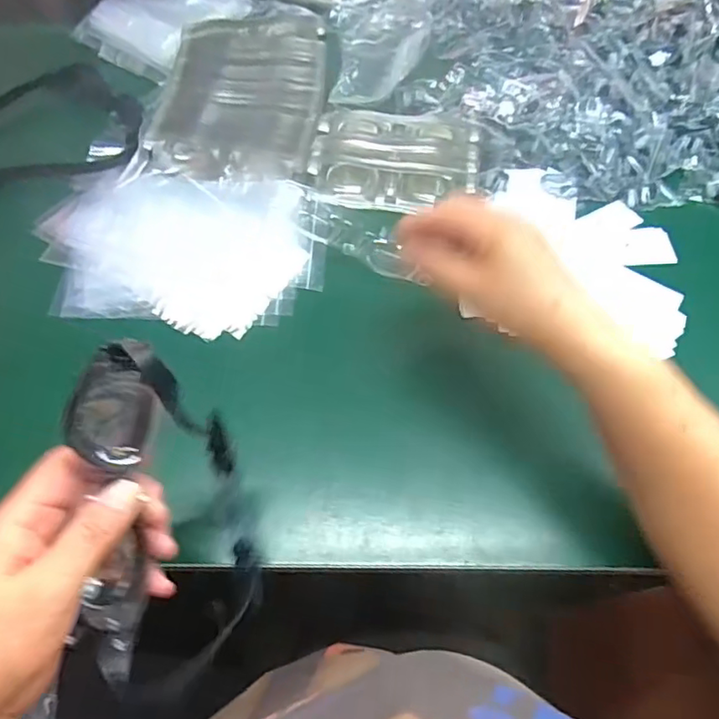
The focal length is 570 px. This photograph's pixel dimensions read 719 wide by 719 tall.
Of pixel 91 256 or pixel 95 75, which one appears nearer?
pixel 91 256

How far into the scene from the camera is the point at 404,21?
67.6 centimetres

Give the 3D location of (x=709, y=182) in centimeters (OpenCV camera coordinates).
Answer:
(34.2, -17.3, 56.1)

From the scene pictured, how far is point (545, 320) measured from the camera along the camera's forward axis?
330 millimetres

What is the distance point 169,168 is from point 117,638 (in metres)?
0.439

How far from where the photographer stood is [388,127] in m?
0.574

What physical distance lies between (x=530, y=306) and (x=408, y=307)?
211 mm

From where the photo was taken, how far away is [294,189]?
0.530m

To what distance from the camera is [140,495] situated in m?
0.302

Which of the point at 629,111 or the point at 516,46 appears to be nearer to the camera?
the point at 629,111

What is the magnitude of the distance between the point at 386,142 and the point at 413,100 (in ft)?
0.311

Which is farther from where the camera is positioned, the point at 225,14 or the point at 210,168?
the point at 225,14

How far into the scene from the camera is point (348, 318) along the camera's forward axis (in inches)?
20.48

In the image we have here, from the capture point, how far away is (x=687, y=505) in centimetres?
33.0

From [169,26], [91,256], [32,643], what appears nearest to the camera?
[32,643]

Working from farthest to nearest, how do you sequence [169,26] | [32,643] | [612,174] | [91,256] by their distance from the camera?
[169,26] > [612,174] > [91,256] > [32,643]

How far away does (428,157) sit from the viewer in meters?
0.550

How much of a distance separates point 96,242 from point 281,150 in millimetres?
187

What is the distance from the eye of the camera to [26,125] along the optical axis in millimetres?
628

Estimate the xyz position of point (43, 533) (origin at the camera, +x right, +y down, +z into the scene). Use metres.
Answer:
(-0.155, 0.086, 0.283)

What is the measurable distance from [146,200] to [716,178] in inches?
21.86

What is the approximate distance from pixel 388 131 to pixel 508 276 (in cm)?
29.7

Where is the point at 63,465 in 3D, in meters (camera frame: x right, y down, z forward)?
(-0.155, 0.055, 0.300)
